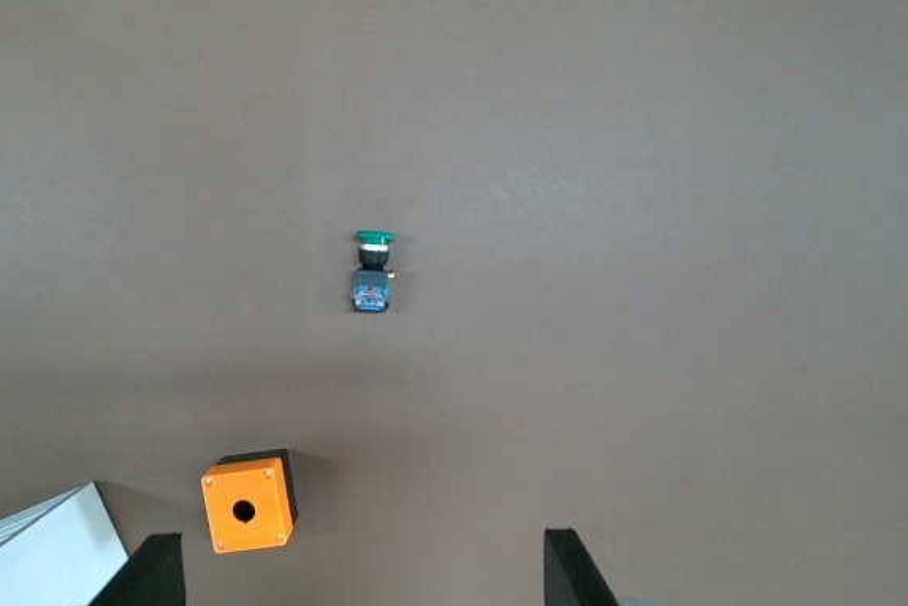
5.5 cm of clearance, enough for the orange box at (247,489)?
no

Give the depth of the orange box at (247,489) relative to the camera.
59.3 cm, roughly.

